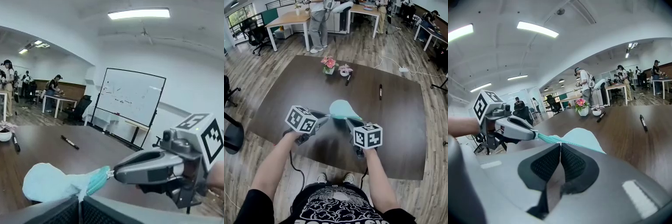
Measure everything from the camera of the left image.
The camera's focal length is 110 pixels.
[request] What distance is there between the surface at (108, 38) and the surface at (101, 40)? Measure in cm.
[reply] 24
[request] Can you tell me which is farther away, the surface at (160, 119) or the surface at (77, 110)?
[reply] surface at (77, 110)
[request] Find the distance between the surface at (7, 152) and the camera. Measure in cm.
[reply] 24
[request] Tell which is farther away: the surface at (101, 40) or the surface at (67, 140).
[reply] surface at (101, 40)
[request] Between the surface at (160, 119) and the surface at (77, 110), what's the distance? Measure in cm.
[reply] 238
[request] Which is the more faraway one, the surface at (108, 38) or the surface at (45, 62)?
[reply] surface at (45, 62)
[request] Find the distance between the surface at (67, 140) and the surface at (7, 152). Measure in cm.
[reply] 28
